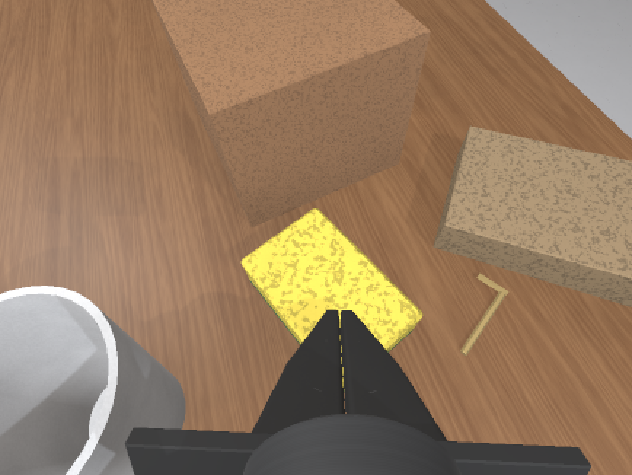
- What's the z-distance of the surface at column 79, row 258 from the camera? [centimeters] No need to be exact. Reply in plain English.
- 24 cm.
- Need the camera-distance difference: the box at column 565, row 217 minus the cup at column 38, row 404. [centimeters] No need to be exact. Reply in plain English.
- The box at column 565, row 217 is 5 cm farther back.
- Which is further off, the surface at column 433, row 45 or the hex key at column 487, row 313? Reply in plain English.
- the surface at column 433, row 45
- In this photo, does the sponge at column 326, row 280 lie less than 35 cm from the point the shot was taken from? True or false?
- True
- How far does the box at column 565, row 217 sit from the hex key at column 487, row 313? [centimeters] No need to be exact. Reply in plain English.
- roughly 7 cm
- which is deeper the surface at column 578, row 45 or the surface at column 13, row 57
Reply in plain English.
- The surface at column 578, row 45, it's more distant.
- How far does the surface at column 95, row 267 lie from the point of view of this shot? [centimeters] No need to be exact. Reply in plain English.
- Roughly 23 cm.
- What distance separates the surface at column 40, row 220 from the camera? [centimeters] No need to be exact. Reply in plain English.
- I'd say 25 cm.
